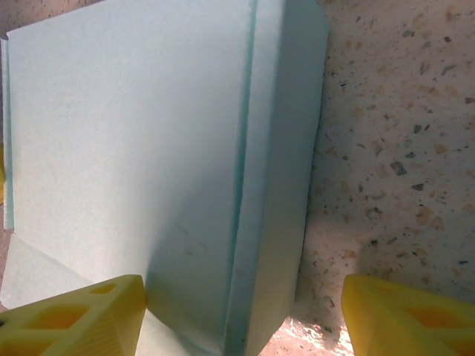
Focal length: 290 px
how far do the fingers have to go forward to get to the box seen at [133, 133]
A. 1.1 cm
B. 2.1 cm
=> B.
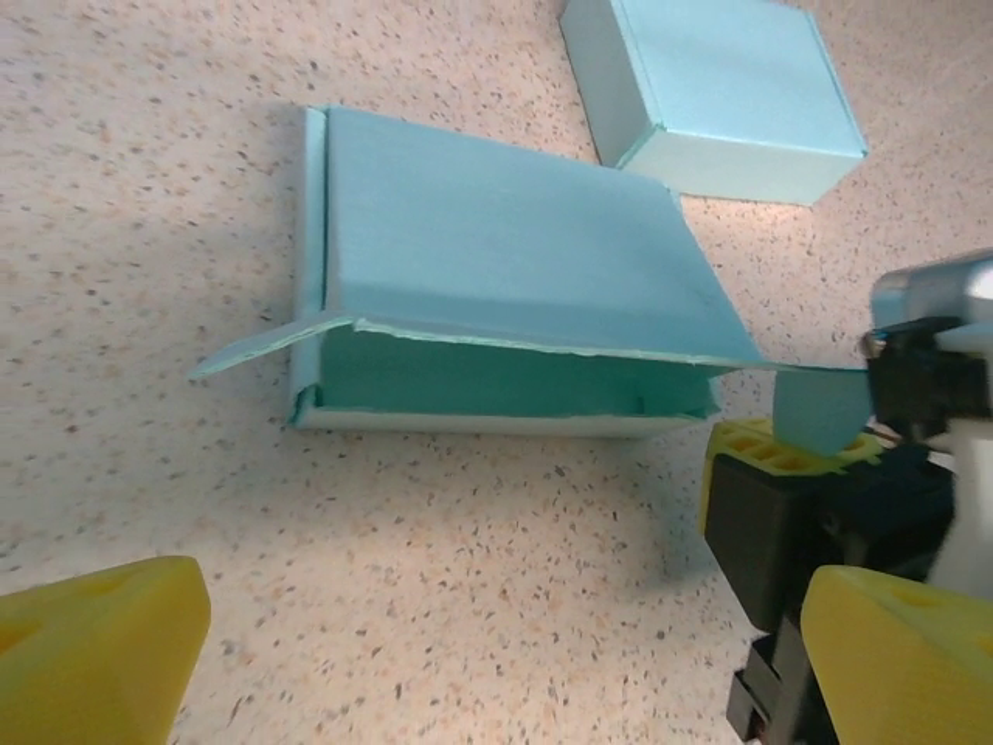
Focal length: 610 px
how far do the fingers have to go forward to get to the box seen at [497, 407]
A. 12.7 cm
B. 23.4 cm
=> A.
